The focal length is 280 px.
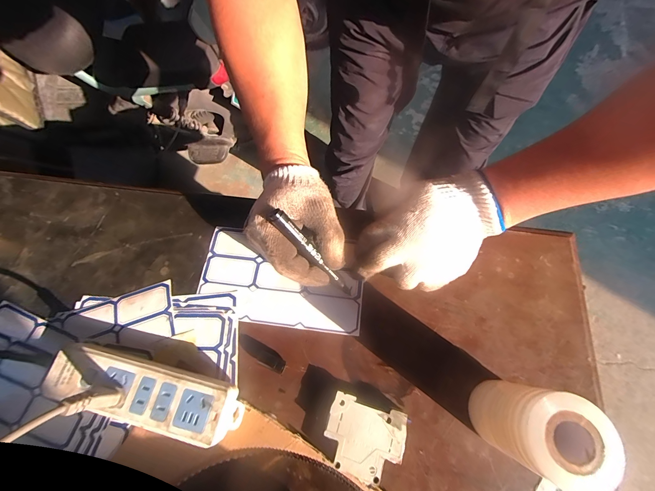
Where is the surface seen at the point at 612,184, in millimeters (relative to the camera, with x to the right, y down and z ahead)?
(237, -51, 233)

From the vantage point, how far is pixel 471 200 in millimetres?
299

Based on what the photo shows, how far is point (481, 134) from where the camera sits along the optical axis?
59.3cm

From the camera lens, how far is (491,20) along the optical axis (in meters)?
0.433

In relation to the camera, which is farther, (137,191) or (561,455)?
(137,191)

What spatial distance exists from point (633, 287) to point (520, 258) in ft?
3.741

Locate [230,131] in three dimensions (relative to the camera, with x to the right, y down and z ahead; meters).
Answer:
(-0.374, -0.437, 1.078)

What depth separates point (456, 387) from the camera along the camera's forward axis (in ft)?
1.276

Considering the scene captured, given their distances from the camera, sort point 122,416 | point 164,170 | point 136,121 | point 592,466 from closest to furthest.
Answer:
point 592,466, point 122,416, point 136,121, point 164,170

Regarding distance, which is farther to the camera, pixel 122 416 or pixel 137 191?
pixel 137 191

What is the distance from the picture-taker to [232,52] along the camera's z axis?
12.25 inches

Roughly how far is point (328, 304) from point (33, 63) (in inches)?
38.46

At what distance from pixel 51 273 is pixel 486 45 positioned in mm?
731

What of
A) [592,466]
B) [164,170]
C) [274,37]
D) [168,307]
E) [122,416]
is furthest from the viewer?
[164,170]

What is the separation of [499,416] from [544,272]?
193 mm

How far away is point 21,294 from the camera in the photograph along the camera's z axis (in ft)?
1.201

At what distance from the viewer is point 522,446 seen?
0.206 metres

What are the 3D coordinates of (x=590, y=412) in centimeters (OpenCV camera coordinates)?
(18.9, 12.0, 20.2)

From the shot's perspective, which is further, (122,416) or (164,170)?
(164,170)

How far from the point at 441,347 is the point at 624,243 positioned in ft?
4.014

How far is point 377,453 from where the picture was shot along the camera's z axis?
0.270m

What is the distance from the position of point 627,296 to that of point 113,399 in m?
1.522

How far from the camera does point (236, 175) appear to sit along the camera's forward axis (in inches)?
50.53
